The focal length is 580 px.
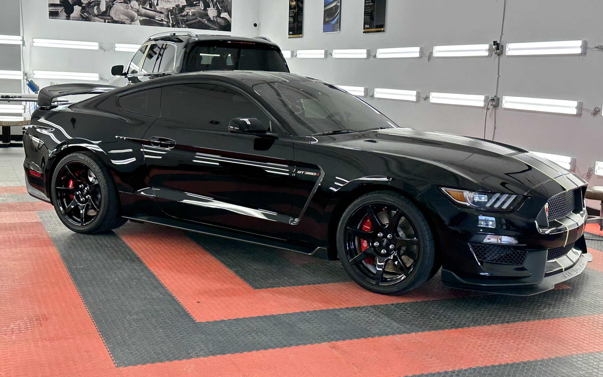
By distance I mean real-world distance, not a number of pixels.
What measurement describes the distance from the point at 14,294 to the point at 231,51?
483cm

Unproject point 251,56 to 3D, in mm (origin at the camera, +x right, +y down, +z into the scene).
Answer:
(-671, -1759, 7711)

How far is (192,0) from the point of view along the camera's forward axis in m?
13.2

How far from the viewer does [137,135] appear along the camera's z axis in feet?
14.3

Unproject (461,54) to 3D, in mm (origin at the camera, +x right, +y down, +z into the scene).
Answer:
(2154, -1805, 7777)

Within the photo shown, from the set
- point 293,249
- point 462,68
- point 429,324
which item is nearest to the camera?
point 429,324

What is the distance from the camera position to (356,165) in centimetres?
354

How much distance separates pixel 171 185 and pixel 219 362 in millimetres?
1836

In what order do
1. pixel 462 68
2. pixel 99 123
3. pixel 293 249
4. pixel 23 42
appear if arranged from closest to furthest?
1. pixel 293 249
2. pixel 99 123
3. pixel 462 68
4. pixel 23 42

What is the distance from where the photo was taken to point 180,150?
4.13 meters

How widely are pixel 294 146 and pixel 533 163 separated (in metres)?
1.52

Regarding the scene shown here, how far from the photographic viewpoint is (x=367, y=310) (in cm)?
337

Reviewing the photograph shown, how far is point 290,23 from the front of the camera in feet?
39.6

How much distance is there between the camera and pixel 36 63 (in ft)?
38.9

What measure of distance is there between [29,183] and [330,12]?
278 inches

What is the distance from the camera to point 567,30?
636 cm

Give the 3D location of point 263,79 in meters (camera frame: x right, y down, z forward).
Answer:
(-0.28, -0.80, 4.25)

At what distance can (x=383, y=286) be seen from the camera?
11.6 feet

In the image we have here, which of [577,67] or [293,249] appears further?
[577,67]

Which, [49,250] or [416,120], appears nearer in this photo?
[49,250]

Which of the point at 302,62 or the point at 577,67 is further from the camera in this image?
the point at 302,62

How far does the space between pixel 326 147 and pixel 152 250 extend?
169cm

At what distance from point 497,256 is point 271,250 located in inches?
71.6
